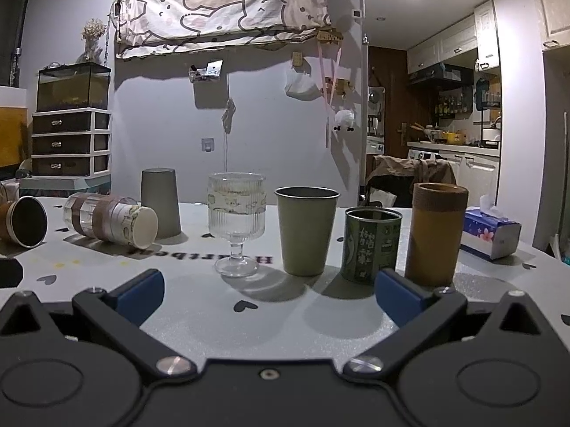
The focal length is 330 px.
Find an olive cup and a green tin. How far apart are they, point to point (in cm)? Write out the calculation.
Olive cup: at (307, 231), depth ~ 39.6 cm
Green tin: at (371, 244), depth ~ 37.2 cm
Offset across the image ~ 7.6 cm
Depth offset = 39.6 - 37.2 = 2.4 cm
Distance = sqrt(offset across the image**2 + depth offset**2) = sqrt(7.6**2 + 2.4**2) = 8.0 cm
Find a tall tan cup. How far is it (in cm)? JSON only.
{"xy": [436, 232], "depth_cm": 35.5}
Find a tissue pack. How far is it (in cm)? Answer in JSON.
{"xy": [491, 232], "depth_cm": 41.9}
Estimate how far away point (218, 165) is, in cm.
141.3
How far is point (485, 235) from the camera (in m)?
0.432
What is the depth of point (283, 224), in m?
0.411
